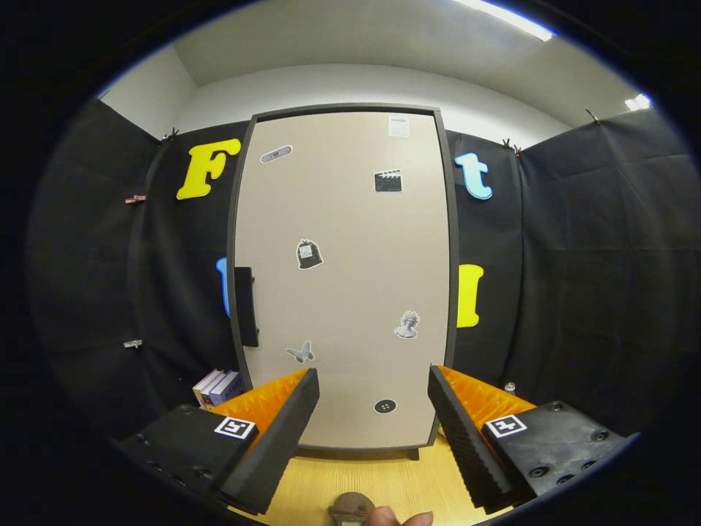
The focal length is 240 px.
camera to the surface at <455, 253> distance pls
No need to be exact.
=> ~0.36 m
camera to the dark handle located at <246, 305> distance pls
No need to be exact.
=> ~0.38 m
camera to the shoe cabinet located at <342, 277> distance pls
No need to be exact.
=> ~0.37 m
